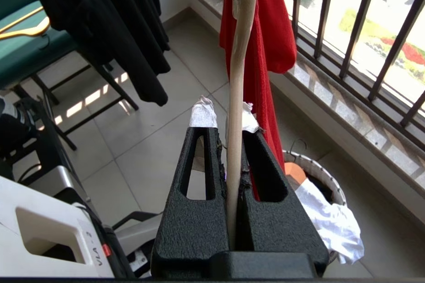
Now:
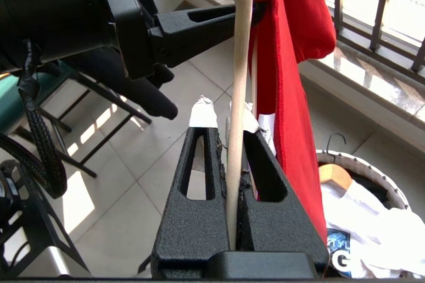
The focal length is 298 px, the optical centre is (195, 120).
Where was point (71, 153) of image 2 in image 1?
[56, 123]
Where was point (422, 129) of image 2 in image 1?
[368, 149]
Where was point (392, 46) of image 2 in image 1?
[355, 77]
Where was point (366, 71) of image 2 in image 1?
[333, 94]
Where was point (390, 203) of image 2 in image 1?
[332, 200]
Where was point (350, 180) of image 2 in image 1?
[304, 177]
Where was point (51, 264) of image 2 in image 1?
[60, 178]
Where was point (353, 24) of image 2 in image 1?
[328, 54]
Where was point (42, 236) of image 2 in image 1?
[53, 158]
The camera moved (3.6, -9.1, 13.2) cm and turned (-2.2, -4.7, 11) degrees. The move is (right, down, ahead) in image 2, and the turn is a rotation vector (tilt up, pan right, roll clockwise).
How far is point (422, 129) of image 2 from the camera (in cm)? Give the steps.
Same point in image 1: (368, 149)
Lens distortion: small
Without the rotation = (368, 149) rotated by (2.2, 4.7, -11) degrees = (404, 101)
Parallax in y = 101 - 129 = -28 px
Pixels from centre = 101 - 120 = -19 px
Depth = (focal length * move down - pixels from centre * move ahead) / parallax = (298 * (-9.1) - (-19) * 13.2) / (-28) = (-2711.8 - (-250.8)) / (-28) = -2461 / (-28) = 87.9 cm
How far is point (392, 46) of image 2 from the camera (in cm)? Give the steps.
Same point in image 1: (355, 77)
Lens distortion: small
Without the rotation = (355, 77) rotated by (2.2, 4.7, -11) degrees = (376, 29)
Parallax in y = 29 - 46 = -17 px
Pixels from centre = 29 - 120 = -91 px
Depth = (focal length * move down - pixels from centre * move ahead) / parallax = (298 * (-9.1) - (-91) * 13.2) / (-17) = (-2711.8 - (-1201.2)) / (-17) = -1510.6 / (-17) = 88.9 cm
